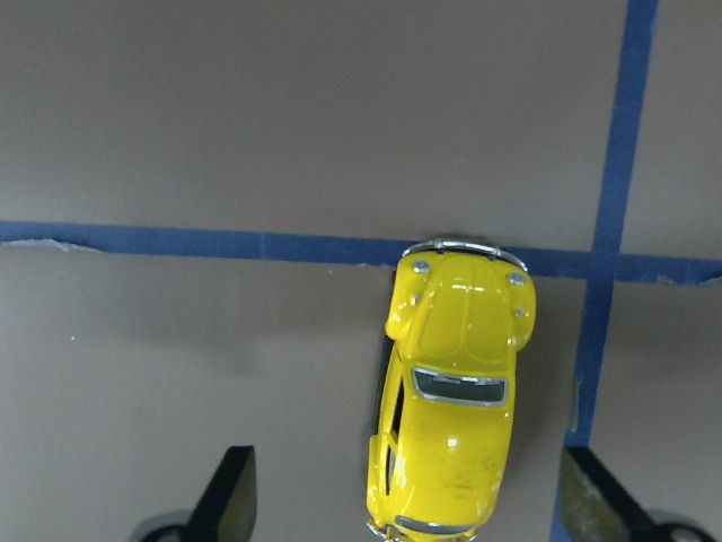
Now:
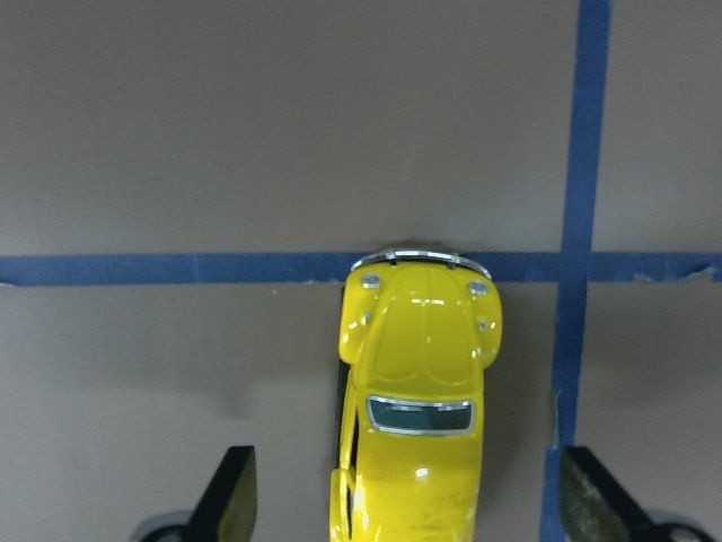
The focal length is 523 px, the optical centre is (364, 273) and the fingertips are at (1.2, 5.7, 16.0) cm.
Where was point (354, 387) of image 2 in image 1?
[400, 360]
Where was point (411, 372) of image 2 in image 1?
[452, 349]
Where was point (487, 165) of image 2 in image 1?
[530, 169]
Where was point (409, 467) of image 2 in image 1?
[446, 431]
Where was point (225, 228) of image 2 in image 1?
[291, 212]
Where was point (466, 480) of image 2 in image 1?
[496, 446]
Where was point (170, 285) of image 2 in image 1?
[238, 259]
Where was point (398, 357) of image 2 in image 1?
[442, 335]
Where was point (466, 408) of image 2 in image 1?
[500, 383]
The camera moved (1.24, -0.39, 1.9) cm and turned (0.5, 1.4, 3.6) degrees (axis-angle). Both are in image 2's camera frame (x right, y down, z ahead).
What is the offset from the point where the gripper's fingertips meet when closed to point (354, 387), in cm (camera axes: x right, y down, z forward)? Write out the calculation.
Match in image 1: (400, 360)
Lens distortion: small
With the camera's turn undone = (400, 360) rotated by (-0.5, -1.4, -3.6) degrees = (393, 363)
Parallax in x = 393 − 354 = 39 px
Pixels from centre = 393 − 364 = 29 px
Depth = (focal length × move right − pixels from centre × move ahead) ÷ parallax = (523 × 1.24 − 29 × 1.9) ÷ 39 = (648.52 − 55.1) ÷ 39 = 593.42 ÷ 39 = 15.2 cm
Right of the camera = (x − centre x) × depth ÷ focal length = (354 − 364) × 15.2 ÷ 523 = -0.3 cm
Down from the camera = (y − centre y) × depth ÷ focal length = (387 − 273) × 15.2 ÷ 523 = 3.3 cm
From the fingertips = (right, down, depth) − fingertips = (-0.3, 3.3, 15.2) − (1.2, 5.7, 16.0) = (-1.5, -2.4, -0.8) cm
Is that point where the fingertips would close? no
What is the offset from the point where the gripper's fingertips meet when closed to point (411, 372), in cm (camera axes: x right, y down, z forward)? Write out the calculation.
Match in image 1: (452, 349)
Lens distortion: small
With the camera's turn undone = (452, 349) rotated by (-0.5, -1.4, -3.6) degrees = (444, 348)
Parallax in x = 444 − 411 = 33 px
Pixels from centre = 444 − 364 = 80 px
Depth = (focal length × move right − pixels from centre × move ahead) ÷ parallax = (523 × 1.24 − 80 × 1.9) ÷ 33 = (648.52 − 152) ÷ 33 = 496.52 ÷ 33 = 15.0 cm
Right of the camera = (x − centre x) × depth ÷ focal length = (411 − 364) × 15.0 ÷ 523 = 1.3 cm
Down from the camera = (y − centre y) × depth ÷ focal length = (372 − 273) × 15.0 ÷ 523 = 2.8 cm
From the fingertips = (right, down, depth) − fingertips = (1.3, 2.8, 15.0) − (1.2, 5.7, 16.0) = (0.1, -2.9, -1.0) cm
Is that point where the fingertips would close? no
